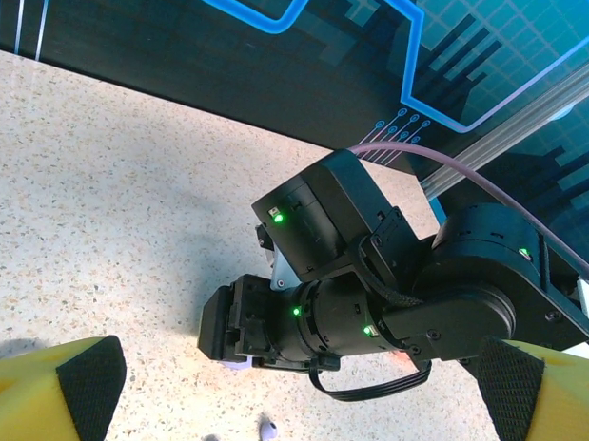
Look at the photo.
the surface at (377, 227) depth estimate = 21 cm.
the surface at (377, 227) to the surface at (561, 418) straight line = 14 cm.
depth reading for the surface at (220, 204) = 46 cm.
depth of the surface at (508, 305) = 16 cm.
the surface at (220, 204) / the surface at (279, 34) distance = 23 cm.
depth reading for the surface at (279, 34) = 46 cm.
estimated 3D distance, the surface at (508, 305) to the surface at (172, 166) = 39 cm.
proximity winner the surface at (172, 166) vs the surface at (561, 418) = The surface at (561, 418).
